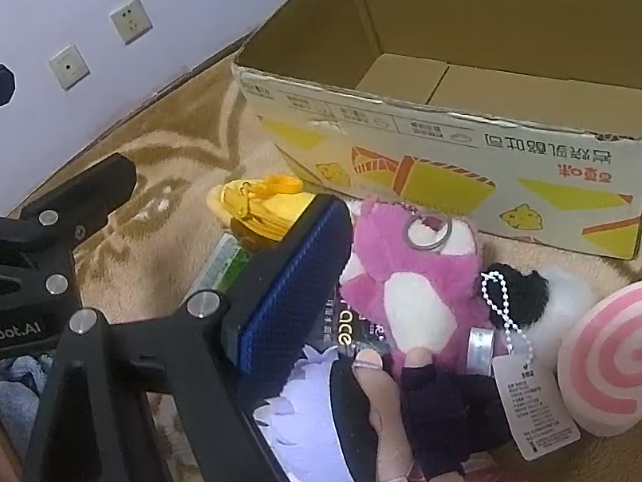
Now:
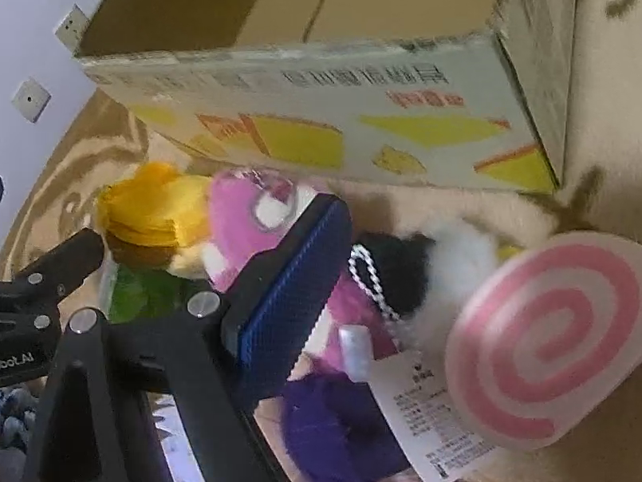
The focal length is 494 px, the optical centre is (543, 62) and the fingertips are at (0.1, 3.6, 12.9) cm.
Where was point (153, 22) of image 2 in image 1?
[298, 56]
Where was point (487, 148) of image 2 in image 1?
[602, 217]
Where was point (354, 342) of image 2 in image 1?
[481, 342]
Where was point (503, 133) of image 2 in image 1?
[623, 207]
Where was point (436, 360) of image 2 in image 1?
[544, 361]
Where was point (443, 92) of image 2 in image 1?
[600, 171]
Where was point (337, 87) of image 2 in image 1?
[523, 153]
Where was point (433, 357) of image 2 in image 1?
[541, 359]
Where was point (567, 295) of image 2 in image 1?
out of view
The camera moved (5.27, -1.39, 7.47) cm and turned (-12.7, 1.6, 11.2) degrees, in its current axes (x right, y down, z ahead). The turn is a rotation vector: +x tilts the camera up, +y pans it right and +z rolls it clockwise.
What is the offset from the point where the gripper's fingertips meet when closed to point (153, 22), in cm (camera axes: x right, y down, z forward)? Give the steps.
Match in image 1: (298, 56)
Lens distortion: too large to triangulate
Estimated depth ~ 22.7 cm
Right of the camera ~ -23.4 cm
Down from the camera ~ -2.4 cm
From the fingertips = (right, down, depth) - fingertips = (-23.4, -2.4, 22.7) - (0.1, 3.6, 12.9) = (-23.5, -6.0, 9.8) cm
Between the fingers? no
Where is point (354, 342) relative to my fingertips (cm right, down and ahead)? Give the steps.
Match in image 1: (481, 342)
Lens distortion: too large to triangulate
Estimated depth ~ 14.3 cm
Right of the camera ~ -6.6 cm
Down from the camera ~ 9.8 cm
From the fingertips = (right, down, depth) - fingertips = (-6.6, 9.8, 14.3) - (0.1, 3.6, 12.9) = (-6.7, 6.2, 1.4) cm
Between the fingers? no
